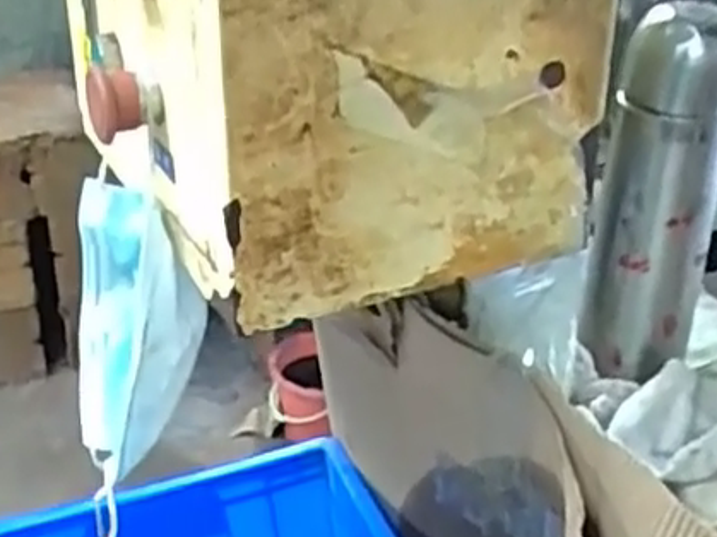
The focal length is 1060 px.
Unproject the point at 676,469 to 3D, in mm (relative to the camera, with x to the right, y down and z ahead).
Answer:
(165, 104, 560)

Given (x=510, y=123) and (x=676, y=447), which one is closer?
(x=510, y=123)

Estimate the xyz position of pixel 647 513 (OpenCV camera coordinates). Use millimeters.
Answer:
(134, 114, 503)

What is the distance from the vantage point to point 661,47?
59.9 cm

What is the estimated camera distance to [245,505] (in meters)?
0.833

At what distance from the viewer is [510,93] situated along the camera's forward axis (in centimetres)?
49.8

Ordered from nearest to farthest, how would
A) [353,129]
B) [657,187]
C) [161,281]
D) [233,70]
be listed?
[233,70], [353,129], [161,281], [657,187]

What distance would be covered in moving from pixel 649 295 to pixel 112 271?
1.055 ft

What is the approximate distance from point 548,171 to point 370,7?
0.137 m

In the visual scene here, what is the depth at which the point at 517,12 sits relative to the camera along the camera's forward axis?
1.577ft

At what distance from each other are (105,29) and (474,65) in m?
0.217

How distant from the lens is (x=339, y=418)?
79.7cm

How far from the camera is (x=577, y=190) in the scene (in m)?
0.545

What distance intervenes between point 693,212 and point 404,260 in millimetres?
206

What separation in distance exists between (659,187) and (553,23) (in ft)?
0.539

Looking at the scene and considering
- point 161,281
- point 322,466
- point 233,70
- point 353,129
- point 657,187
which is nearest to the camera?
point 233,70

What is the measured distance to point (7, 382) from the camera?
2156 mm

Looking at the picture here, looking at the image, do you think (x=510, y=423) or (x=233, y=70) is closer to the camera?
(x=233, y=70)

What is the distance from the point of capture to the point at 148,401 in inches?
21.79

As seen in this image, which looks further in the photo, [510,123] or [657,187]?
[657,187]

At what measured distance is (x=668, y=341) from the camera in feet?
2.133

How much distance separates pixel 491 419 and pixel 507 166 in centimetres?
19.6

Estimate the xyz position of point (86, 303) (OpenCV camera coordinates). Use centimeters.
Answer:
(-16.3, 2.1, 63.2)
